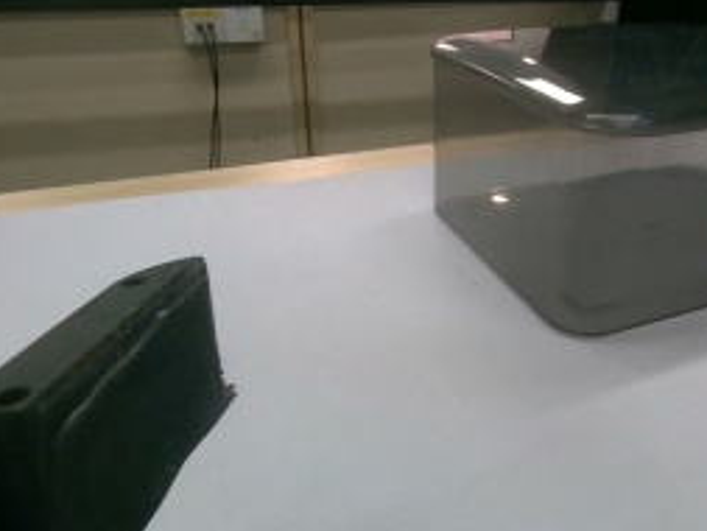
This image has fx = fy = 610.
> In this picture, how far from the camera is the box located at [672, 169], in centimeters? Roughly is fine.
Approx. 22cm.
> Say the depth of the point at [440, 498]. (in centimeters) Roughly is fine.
Approx. 19cm.
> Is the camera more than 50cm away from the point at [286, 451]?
No.
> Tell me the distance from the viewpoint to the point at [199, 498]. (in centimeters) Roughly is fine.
Approx. 20cm.
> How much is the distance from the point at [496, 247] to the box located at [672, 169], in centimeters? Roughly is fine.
Approx. 10cm.
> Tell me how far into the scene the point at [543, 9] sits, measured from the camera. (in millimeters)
Approx. 1589mm.
